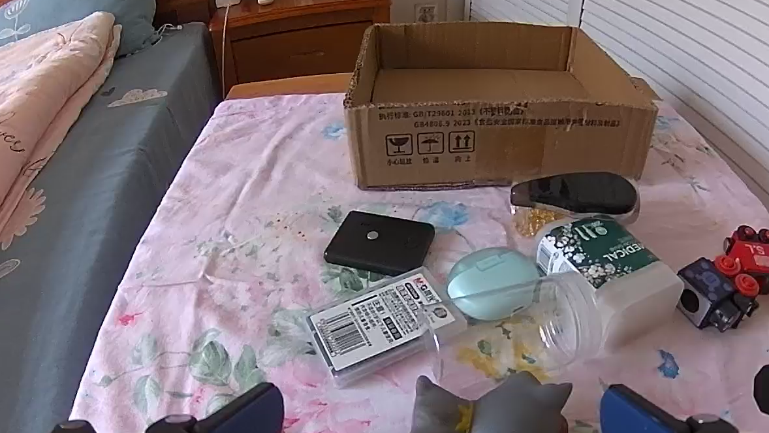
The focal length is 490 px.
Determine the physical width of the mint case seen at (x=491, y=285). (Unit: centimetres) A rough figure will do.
Approx. 6 centimetres.
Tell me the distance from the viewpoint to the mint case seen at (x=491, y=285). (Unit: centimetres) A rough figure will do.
Approx. 29 centimetres.
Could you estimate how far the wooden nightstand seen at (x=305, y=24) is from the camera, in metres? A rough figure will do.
Approx. 1.08 metres.
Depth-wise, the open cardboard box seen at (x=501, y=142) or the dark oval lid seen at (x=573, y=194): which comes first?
The dark oval lid.
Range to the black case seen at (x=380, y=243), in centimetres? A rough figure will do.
Approx. 34 centimetres.
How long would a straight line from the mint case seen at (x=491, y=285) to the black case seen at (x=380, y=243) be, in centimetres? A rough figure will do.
Approx. 9 centimetres.
